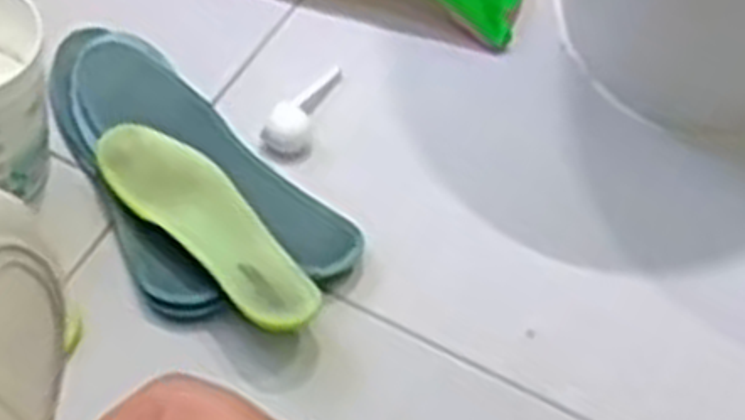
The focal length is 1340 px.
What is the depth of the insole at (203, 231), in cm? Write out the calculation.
Edges: (111, 129), (313, 318)
Physical size ≈ 18.8 cm
Size in pixels = √((313 - 111)² + (318 - 129)²) = 277 px
Distance from the camera = focal length × physical size / size in pixels = 1340 × 18.8 / 277 = 90.9 cm
